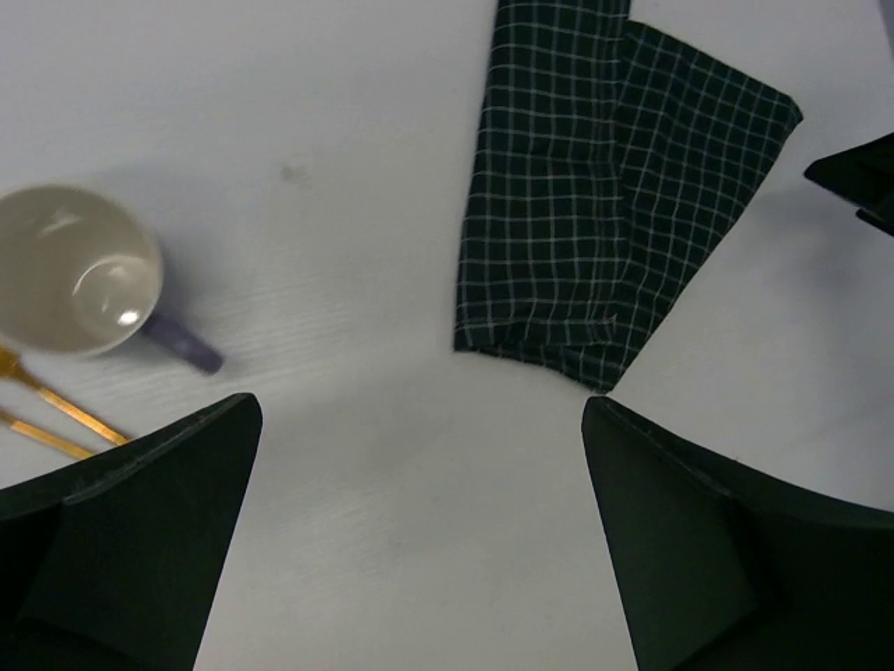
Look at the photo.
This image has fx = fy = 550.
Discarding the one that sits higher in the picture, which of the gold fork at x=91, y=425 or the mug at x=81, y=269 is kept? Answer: the gold fork
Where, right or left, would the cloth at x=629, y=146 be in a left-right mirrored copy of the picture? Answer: left
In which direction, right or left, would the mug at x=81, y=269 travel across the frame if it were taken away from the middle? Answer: left
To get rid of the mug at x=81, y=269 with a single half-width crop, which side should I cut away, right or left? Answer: left
